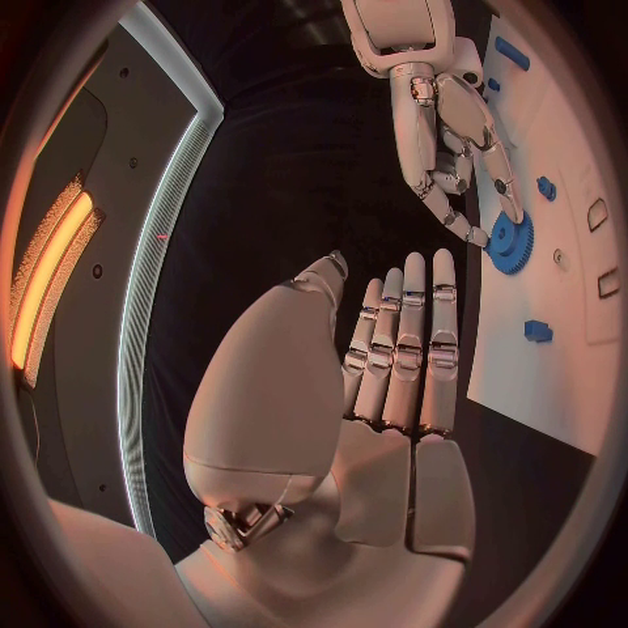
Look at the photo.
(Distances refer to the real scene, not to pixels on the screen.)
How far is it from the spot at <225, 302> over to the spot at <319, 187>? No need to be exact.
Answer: 584 millimeters.
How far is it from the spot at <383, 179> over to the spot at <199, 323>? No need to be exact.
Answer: 1009 millimeters.
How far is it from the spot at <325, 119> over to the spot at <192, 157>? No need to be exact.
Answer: 1045 millimeters.
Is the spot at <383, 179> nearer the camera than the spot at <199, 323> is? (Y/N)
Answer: Y.
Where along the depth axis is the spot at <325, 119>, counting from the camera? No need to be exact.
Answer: 720 millimeters.
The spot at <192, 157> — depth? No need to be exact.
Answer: 969 millimeters.
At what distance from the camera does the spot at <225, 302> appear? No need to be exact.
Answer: 760 millimeters.
